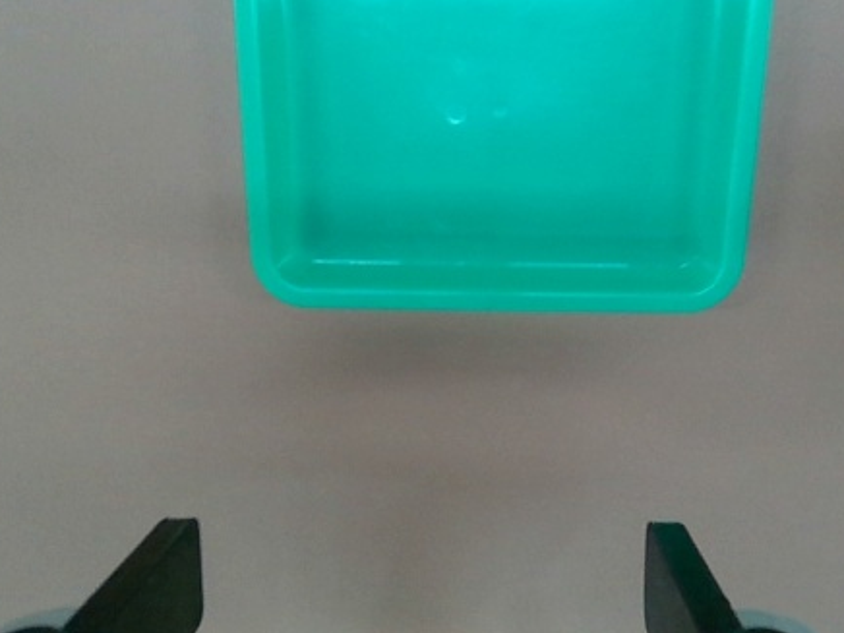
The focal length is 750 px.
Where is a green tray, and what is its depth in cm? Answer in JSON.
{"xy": [502, 90], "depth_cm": 50.3}
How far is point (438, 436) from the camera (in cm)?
57.1
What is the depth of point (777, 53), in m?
0.50
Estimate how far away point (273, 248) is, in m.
0.50
